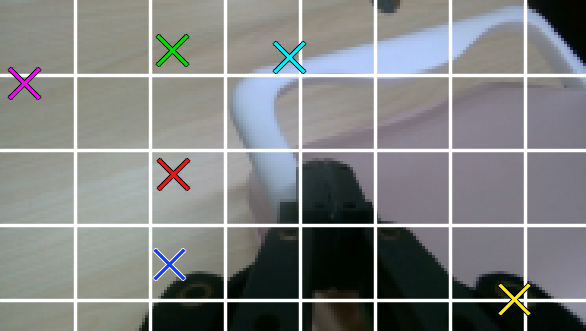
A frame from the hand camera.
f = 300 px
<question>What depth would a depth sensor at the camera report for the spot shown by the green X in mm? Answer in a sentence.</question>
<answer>Along the camera's viewing axis, the spot shown by the green X is 334 mm out.</answer>
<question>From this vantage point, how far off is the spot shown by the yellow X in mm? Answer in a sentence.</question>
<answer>Seen from the camera, the spot shown by the yellow X lies at a depth of 57 mm.</answer>
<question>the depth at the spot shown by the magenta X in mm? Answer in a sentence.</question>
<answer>In this image, the depth of the spot shown by the magenta X is roughly 294 mm.</answer>
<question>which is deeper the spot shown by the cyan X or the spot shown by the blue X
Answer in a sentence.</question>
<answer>Comparing how far the spot shown by the cyan X and the spot shown by the blue X are from the camera, the farther is the spot shown by the cyan X.</answer>
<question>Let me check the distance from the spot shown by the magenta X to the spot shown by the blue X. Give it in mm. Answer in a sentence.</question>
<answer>In the real scene, the spot shown by the magenta X and the spot shown by the blue X are separated by 229 mm, point to point.</answer>
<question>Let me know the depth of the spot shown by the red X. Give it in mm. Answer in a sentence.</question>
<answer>The depth of the spot shown by the red X is 314 mm.</answer>
